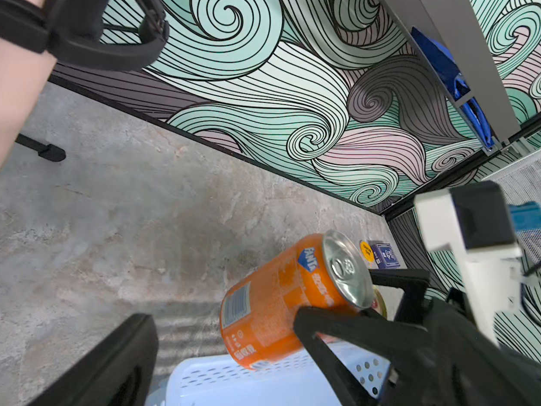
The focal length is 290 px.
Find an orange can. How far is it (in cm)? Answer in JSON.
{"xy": [278, 301], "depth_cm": 20.4}
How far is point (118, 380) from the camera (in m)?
0.074
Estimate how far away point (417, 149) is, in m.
0.764
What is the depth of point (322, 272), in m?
0.190
